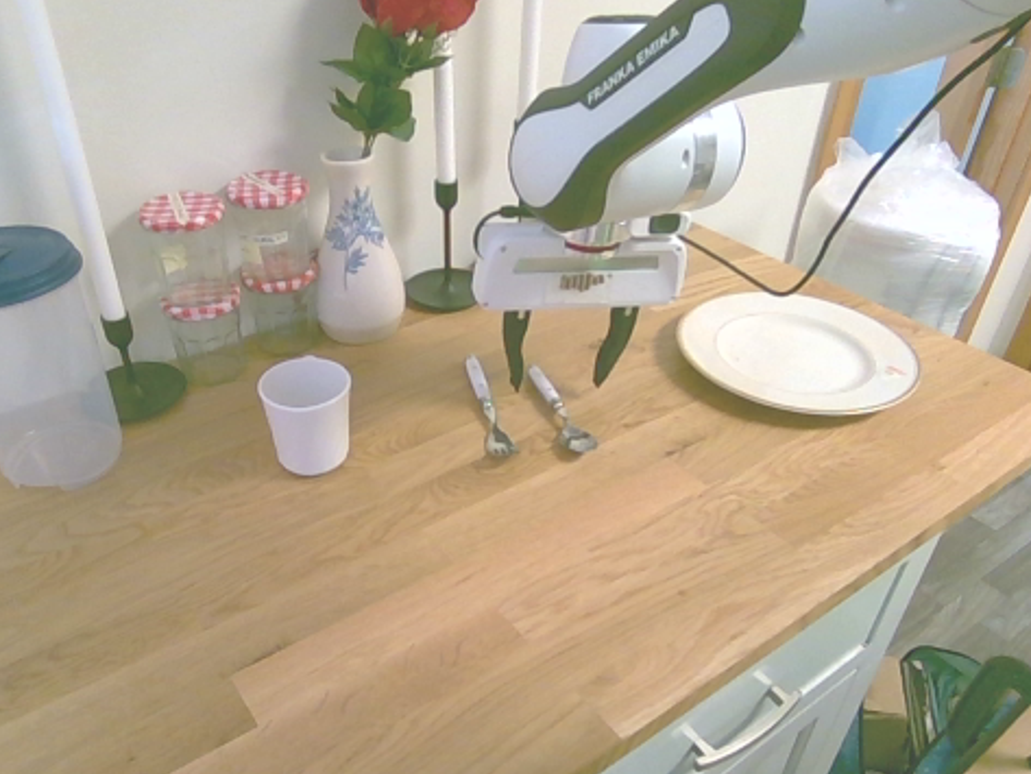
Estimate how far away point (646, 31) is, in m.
0.508
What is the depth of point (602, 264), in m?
0.787
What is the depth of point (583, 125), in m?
0.561
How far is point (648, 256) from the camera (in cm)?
79.0
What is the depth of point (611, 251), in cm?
76.8
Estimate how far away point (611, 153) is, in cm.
55.0
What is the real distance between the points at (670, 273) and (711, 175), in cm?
18.2
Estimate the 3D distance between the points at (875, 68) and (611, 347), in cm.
40.9
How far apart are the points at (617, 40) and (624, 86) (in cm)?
15.1
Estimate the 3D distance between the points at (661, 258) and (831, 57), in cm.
34.1
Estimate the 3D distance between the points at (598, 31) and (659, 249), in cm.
20.3
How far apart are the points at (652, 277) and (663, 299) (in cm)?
2.8
